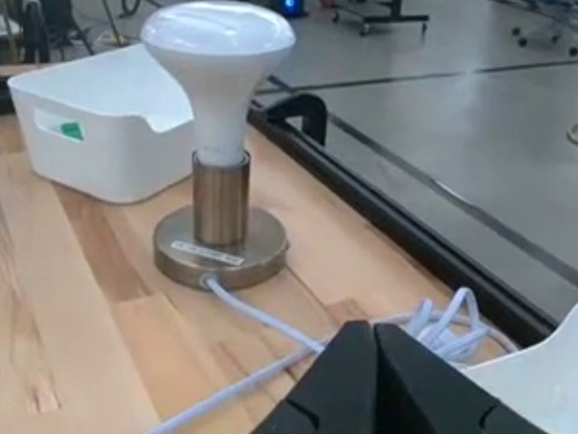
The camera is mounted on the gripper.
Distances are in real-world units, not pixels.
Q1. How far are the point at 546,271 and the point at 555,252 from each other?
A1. Taking depth into account, the point at 546,271 and the point at 555,252 are 0.158 metres apart.

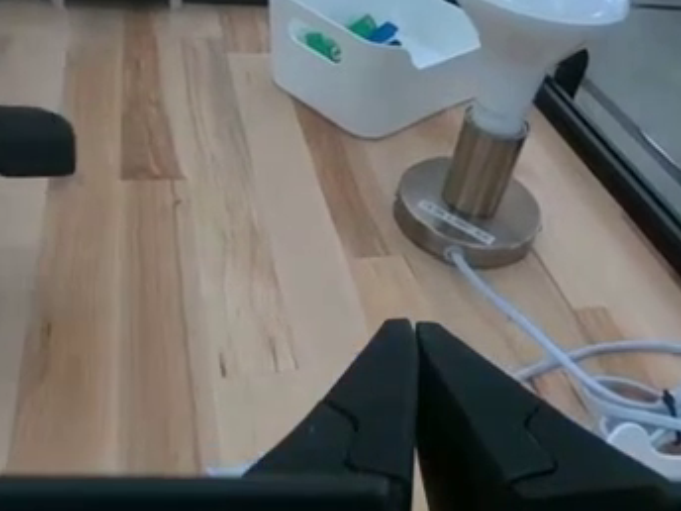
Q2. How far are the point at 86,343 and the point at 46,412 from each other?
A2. Taking depth into account, the point at 86,343 and the point at 46,412 are 0.041 metres apart.

